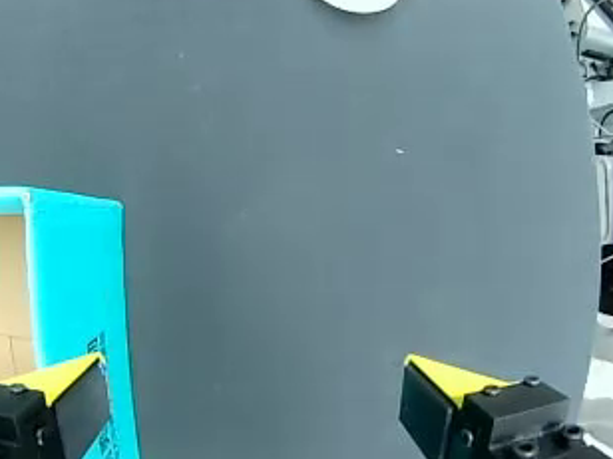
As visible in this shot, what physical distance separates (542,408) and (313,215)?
0.836 feet

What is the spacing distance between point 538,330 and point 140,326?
1.170ft

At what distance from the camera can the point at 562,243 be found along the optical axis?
0.353 meters

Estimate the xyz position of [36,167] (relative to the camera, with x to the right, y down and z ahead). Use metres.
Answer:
(-0.214, -0.049, 0.285)

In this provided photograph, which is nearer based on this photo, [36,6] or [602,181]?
[36,6]

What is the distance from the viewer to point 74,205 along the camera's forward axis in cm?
20.4

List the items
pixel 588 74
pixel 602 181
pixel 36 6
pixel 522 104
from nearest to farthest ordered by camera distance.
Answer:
pixel 36 6
pixel 522 104
pixel 602 181
pixel 588 74

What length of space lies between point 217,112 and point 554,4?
1.218 feet

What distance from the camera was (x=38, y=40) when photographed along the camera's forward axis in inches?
10.96

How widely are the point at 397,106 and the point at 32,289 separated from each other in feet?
0.934

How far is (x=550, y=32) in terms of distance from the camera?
34.5 cm

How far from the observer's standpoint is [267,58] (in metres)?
0.307

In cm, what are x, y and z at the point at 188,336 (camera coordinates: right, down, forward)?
(-9.0, 8.4, 30.8)

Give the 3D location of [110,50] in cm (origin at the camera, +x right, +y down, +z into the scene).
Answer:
(-15.4, -14.4, 28.9)

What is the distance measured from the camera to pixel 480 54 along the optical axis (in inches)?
13.10

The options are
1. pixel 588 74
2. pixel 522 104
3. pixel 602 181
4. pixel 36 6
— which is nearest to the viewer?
pixel 36 6

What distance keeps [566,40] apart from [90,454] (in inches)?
21.21

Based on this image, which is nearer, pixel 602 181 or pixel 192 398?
pixel 192 398

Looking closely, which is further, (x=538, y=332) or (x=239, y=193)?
(x=538, y=332)

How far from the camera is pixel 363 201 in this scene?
322 mm

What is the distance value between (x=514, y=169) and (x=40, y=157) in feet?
1.319

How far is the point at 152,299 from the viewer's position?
303 millimetres

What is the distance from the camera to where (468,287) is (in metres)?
0.339
